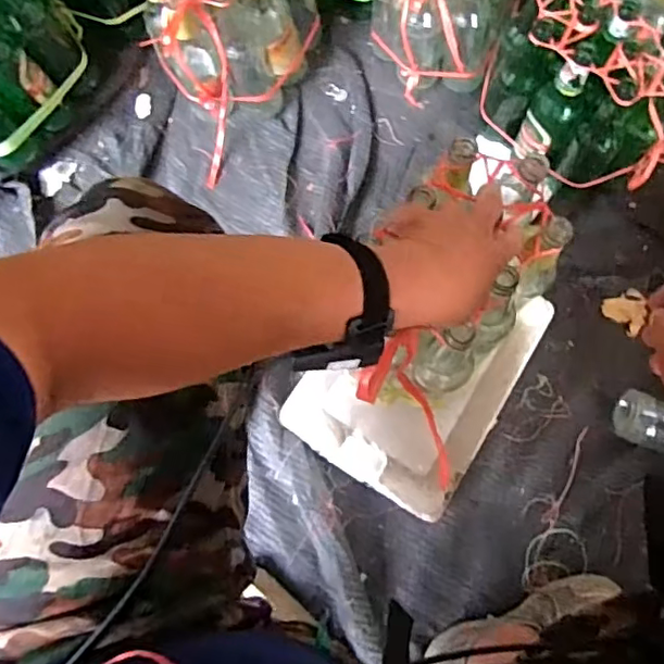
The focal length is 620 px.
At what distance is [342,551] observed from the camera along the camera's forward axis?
2.802 ft

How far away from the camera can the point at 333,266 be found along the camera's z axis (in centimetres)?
39.3

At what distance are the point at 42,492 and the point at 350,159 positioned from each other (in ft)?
2.33

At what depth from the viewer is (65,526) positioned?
42.0cm

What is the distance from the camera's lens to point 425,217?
19.37 inches

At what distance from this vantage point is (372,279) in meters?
0.41

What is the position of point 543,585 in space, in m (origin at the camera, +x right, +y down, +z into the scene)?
(0.283, 0.326, 0.858)

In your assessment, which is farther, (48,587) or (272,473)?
(272,473)

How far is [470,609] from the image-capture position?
0.87 meters

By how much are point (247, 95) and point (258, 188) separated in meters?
0.15

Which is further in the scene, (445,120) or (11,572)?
(445,120)

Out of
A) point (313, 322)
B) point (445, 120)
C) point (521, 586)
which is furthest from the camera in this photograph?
point (445, 120)

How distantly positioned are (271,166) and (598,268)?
54.6 cm

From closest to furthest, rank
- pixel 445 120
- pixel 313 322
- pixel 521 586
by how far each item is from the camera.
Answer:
pixel 313 322 → pixel 521 586 → pixel 445 120

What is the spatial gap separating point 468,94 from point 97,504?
85.9 centimetres

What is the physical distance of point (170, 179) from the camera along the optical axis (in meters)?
0.99

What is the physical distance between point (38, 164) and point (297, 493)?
2.108 feet

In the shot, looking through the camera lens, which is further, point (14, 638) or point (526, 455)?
point (526, 455)

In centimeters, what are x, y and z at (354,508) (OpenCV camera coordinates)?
(3.6, 23.2, 89.4)

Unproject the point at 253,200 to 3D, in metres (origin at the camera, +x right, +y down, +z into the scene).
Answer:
(-0.123, -0.216, 0.997)

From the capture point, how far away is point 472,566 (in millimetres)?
882

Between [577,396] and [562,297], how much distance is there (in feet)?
0.50

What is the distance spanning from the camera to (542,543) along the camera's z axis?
877 millimetres
